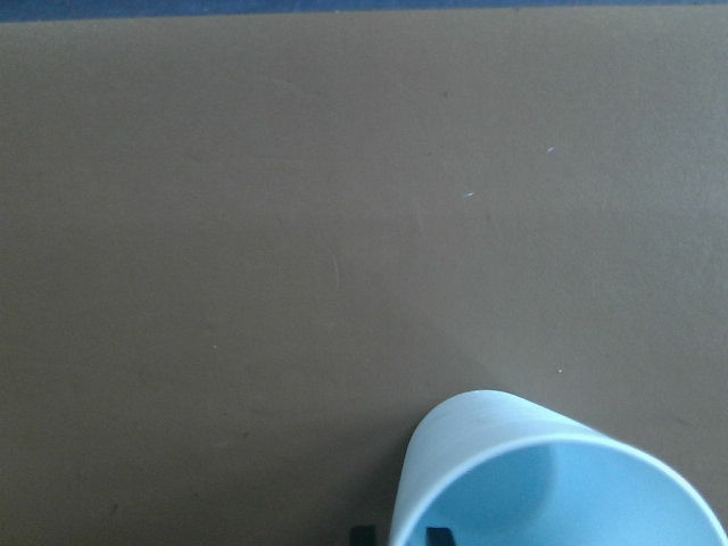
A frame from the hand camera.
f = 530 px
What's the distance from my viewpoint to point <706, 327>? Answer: 19.3 centimeters.
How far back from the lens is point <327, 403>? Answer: 19.6 centimeters.
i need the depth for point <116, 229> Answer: 19.7 centimeters.
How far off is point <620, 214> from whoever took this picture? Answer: 19.4 centimeters.
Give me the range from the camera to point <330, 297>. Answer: 19.6 centimeters.
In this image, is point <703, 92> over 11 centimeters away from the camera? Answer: Yes.
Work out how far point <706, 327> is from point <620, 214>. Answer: 5.2 centimeters.
